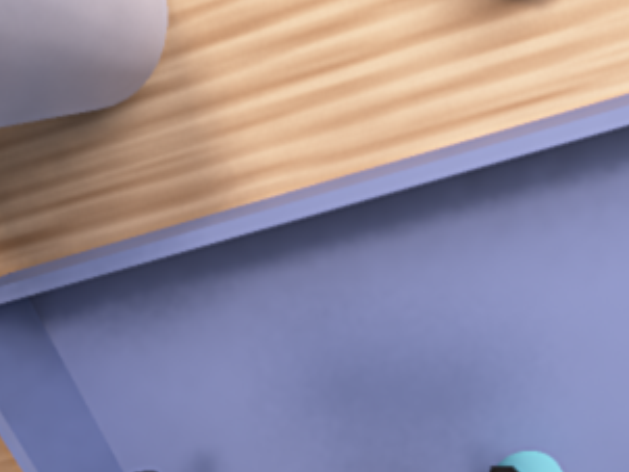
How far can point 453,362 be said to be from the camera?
0.479 feet

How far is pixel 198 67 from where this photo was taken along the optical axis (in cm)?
14.1

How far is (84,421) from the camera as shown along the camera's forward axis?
0.507 ft

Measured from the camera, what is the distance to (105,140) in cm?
14.7

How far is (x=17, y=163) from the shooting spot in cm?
15.0

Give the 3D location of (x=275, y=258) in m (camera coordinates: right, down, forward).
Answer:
(-0.010, 0.008, 0.145)

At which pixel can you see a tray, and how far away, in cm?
[596,323], 14.0 cm

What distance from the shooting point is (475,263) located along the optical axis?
0.140 m

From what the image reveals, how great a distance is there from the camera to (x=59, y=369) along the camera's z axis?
0.153 m

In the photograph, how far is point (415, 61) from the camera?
0.136 metres
